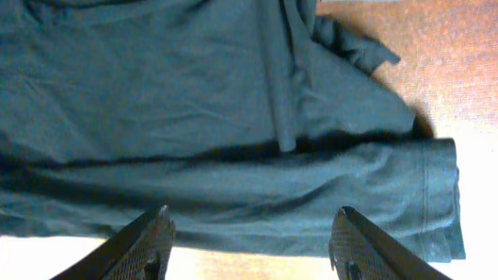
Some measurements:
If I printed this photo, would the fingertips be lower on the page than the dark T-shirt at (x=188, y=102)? Yes
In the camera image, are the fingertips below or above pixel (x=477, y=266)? Above
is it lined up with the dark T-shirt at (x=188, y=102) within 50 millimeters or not No
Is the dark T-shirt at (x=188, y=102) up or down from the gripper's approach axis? Down
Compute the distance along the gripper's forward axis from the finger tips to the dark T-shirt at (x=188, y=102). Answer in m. 0.231 meters
